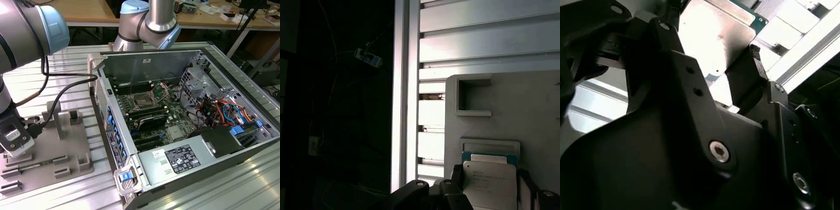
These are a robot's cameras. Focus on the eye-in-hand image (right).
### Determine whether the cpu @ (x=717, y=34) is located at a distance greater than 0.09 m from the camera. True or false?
True.

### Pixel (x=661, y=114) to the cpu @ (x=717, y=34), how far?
roughly 0.081 m

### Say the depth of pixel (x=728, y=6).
Its depth is about 0.137 m.

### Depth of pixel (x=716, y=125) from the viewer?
0.077 m or so.

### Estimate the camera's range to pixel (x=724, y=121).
I'd estimate 0.093 m.

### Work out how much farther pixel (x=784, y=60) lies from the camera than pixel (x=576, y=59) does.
About 0.121 m.

